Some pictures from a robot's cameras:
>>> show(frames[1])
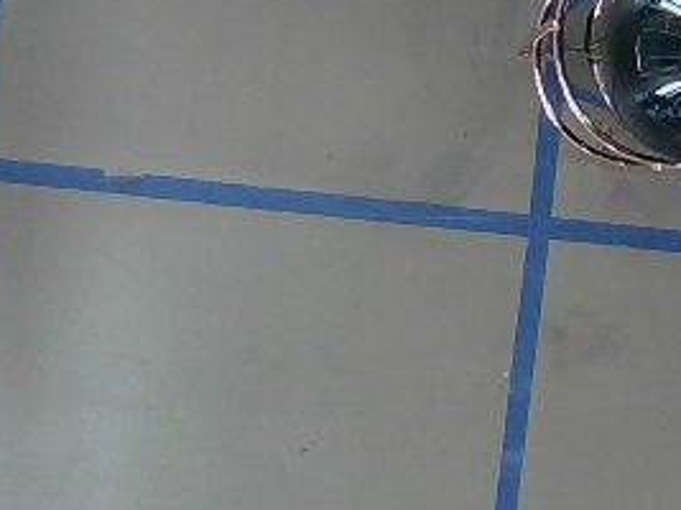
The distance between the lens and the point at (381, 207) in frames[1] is 52.0 cm.
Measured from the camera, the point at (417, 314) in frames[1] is 52.3 cm away.
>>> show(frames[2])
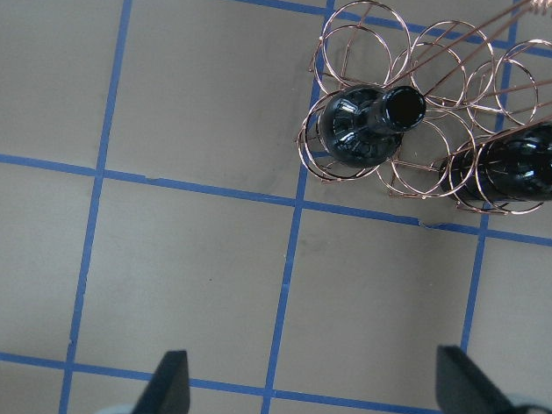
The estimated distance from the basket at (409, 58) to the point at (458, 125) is 11.2 cm.
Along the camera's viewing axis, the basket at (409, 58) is 46.6 cm out.
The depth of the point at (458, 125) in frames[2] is 51.0 cm.
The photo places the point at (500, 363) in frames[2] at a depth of 51.8 cm.
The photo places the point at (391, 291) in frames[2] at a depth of 51.1 cm.
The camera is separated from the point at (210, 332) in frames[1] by 52.8 cm.
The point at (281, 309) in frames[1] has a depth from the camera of 52.5 cm.
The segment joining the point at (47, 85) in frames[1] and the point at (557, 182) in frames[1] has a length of 22.4 cm.
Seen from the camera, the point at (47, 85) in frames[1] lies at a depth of 52.3 cm.
